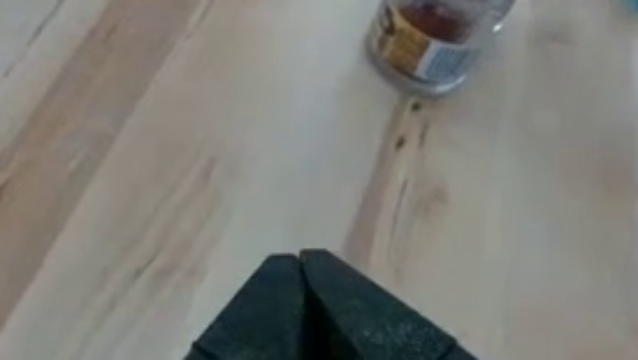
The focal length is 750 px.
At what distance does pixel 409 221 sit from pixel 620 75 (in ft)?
0.463

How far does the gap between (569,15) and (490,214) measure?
0.448 feet

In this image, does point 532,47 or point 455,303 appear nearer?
point 455,303

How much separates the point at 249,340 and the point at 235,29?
0.225m

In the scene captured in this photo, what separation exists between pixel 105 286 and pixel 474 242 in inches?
4.76

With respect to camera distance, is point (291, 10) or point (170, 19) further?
point (291, 10)

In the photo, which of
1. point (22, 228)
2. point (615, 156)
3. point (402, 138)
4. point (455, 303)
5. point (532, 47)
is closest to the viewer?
point (22, 228)

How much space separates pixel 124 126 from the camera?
0.242 m

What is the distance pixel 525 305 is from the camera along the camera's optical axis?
24.6 centimetres

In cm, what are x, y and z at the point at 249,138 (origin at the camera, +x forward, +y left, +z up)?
(25.5, 2.4, 1.4)

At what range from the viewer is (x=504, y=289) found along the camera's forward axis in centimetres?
24.8

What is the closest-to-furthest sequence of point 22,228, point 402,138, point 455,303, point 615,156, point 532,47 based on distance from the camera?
point 22,228 → point 455,303 → point 402,138 → point 615,156 → point 532,47

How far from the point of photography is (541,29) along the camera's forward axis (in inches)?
13.46

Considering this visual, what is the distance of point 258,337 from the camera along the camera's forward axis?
77 millimetres

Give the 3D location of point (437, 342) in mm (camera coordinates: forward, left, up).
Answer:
(77, -11, -16)

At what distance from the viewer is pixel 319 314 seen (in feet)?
0.281

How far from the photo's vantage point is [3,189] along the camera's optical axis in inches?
8.45

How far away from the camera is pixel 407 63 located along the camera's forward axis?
28.0 cm

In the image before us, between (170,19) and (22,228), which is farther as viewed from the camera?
(170,19)

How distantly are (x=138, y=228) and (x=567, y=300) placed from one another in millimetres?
138

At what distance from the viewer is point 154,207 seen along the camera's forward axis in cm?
22.7

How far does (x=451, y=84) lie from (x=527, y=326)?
0.315 feet

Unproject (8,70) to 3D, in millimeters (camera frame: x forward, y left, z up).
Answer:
(242, 106, 37)
